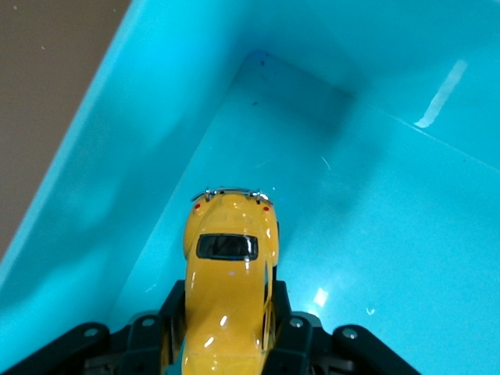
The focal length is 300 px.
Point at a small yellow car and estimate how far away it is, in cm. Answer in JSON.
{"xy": [231, 233], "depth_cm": 12.8}
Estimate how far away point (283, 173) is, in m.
0.195
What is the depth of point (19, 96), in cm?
22.1
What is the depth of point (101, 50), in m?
0.213
